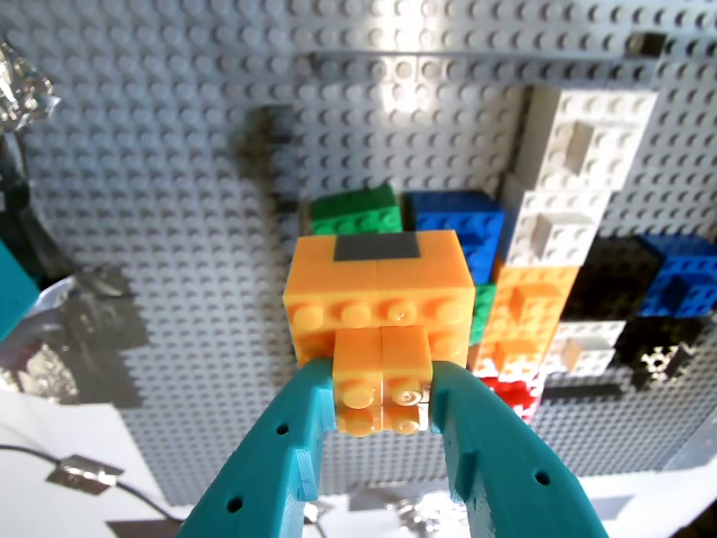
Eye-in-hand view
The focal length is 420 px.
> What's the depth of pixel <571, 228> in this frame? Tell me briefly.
138 mm or so.
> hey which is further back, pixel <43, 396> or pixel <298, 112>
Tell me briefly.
Pixel <43, 396> lies farther out.
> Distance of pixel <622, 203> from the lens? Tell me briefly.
Its depth is about 169 mm.
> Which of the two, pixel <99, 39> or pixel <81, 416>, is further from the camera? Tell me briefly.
It would be pixel <81, 416>.
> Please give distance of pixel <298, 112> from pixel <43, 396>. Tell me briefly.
Around 200 mm, point to point.
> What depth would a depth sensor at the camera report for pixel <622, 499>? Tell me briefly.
Pixel <622, 499> sits about 348 mm away.
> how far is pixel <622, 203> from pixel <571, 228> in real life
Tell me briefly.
About 50 mm apart.
